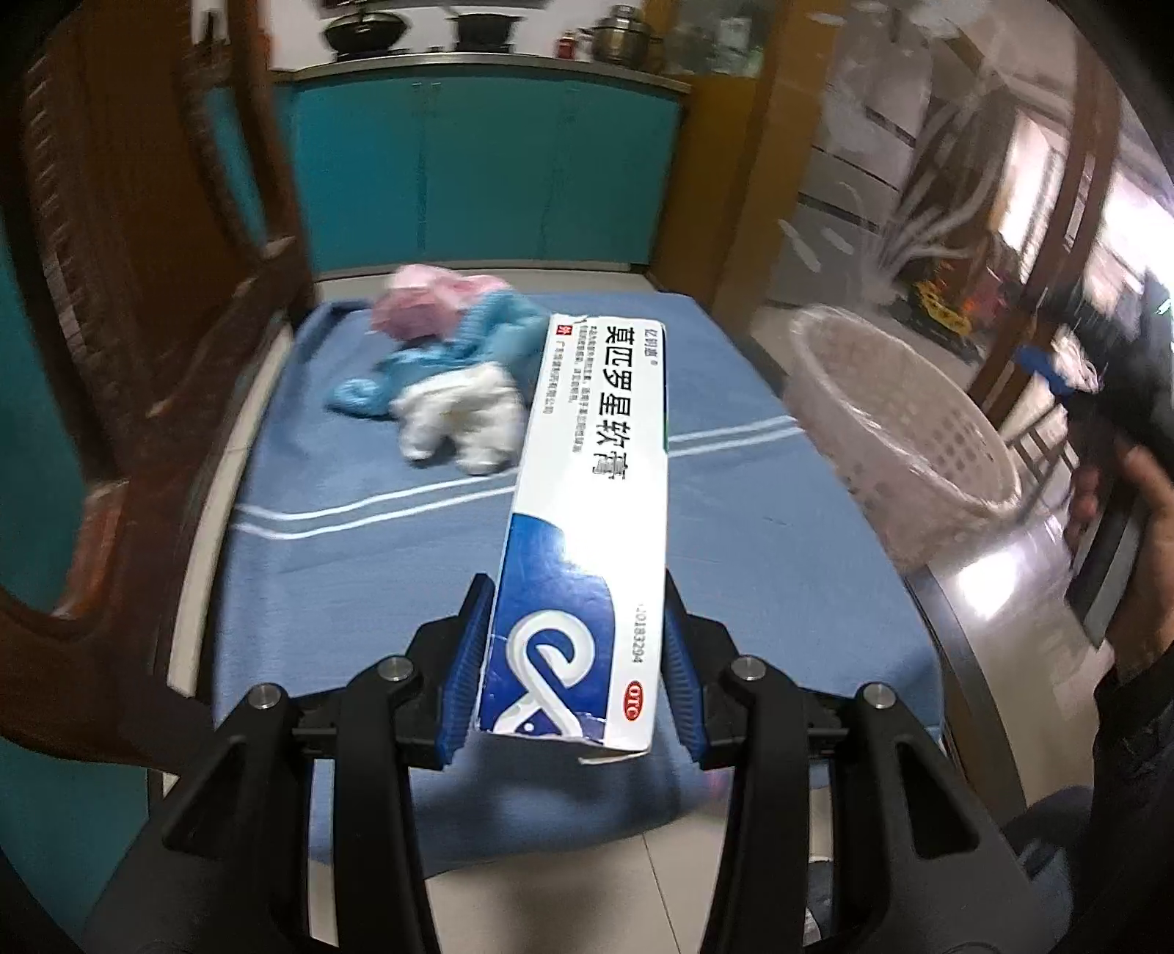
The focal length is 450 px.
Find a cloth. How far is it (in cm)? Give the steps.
Pixel: (470, 405)
Endpoints: (448, 372), (473, 473)
Size in pixels = sqrt((473 - 448)^2 + (473 - 372)^2) = 104 px
True size ≈ 5.9 cm
Depth = focal length * true size / size in pixels = 450 * 5.9 / 104 = 25.5 cm
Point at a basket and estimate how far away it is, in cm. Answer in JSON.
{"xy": [927, 468], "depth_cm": 23.5}
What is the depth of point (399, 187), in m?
1.17
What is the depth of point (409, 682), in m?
0.07
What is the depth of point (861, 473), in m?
0.28
